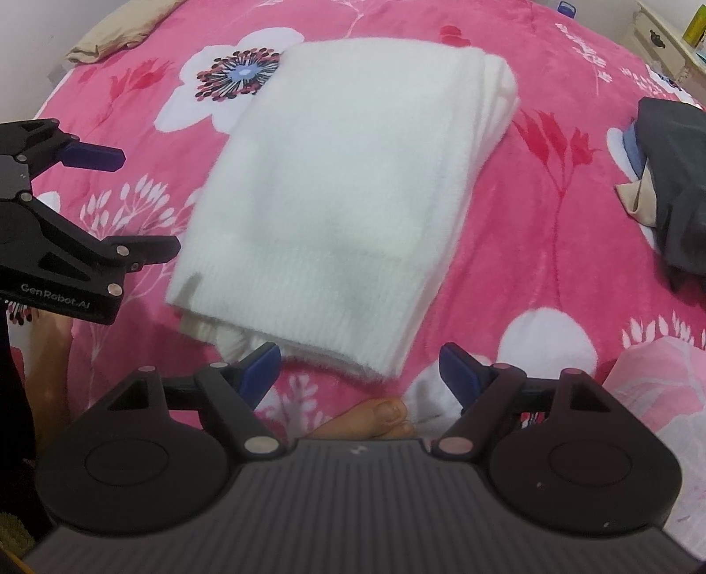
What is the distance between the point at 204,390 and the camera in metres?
0.076

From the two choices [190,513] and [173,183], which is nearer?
[190,513]

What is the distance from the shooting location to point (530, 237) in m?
0.225

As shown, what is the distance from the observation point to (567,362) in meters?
0.195

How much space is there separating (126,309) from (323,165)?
18.5cm

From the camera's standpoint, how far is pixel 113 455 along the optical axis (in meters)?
0.046

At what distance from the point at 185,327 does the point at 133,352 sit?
0.055m

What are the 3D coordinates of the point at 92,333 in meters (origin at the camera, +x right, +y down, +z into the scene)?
(-0.220, 0.040, 0.201)

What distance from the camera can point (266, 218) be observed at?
203mm

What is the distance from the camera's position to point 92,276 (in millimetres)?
119

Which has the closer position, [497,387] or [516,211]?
[497,387]

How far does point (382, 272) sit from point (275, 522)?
0.477 feet

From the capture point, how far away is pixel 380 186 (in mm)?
194

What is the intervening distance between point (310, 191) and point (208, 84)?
0.224 meters

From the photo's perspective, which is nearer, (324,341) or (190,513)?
(190,513)

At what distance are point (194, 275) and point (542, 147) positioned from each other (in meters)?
0.312

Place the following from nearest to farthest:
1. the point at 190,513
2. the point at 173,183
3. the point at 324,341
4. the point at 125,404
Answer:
the point at 190,513, the point at 125,404, the point at 324,341, the point at 173,183

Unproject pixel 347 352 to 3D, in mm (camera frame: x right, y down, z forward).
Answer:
(-6, 35, 167)

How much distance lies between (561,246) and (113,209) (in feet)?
1.277

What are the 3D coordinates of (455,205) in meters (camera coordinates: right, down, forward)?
(0.057, -0.047, 0.186)

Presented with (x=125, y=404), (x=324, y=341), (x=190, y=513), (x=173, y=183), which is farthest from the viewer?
(x=173, y=183)

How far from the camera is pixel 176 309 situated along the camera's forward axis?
205 millimetres

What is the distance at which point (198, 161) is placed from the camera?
24.9 cm
